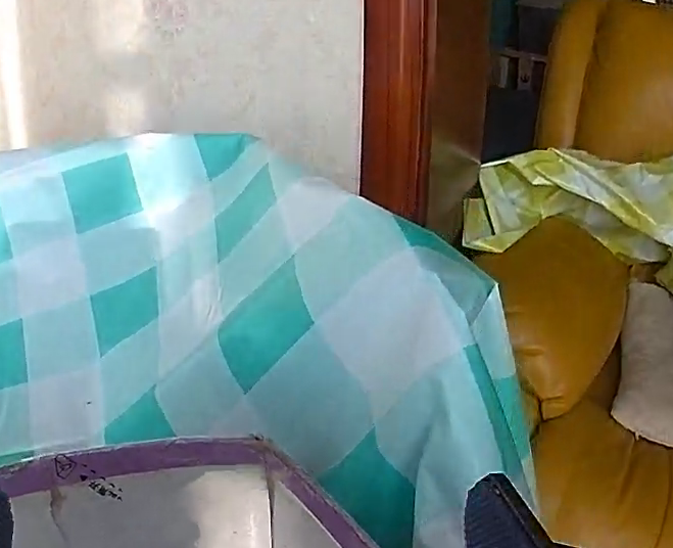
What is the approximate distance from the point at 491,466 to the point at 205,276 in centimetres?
22.6

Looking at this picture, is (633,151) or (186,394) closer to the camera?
(186,394)

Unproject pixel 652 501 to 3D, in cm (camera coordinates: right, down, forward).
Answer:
(37.8, 25.2, 63.6)

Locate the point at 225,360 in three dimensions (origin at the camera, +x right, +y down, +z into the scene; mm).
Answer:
(-57, 44, 317)

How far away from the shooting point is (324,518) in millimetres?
203

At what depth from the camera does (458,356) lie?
23.4cm

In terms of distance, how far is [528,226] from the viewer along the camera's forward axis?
90.6cm

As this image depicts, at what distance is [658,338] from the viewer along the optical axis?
2.805 ft

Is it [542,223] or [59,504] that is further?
[542,223]

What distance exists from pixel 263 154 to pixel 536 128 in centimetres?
93.8

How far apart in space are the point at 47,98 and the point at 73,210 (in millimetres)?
498

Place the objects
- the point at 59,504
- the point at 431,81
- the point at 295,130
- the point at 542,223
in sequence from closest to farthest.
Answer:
the point at 59,504 < the point at 431,81 < the point at 295,130 < the point at 542,223

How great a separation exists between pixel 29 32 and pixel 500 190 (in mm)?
735

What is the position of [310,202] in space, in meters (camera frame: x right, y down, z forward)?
(-0.013, -0.038, 0.340)

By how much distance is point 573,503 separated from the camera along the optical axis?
652 millimetres

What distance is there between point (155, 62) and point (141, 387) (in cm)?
51.7

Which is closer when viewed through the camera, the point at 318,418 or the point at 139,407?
the point at 318,418

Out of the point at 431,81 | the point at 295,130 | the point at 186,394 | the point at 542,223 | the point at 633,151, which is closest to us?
the point at 186,394

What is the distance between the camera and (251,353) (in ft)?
1.011

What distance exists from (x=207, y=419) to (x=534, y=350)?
50.6 centimetres

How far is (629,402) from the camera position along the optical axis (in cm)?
75.2

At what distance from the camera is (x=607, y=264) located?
0.936 m

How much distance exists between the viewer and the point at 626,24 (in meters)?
1.082
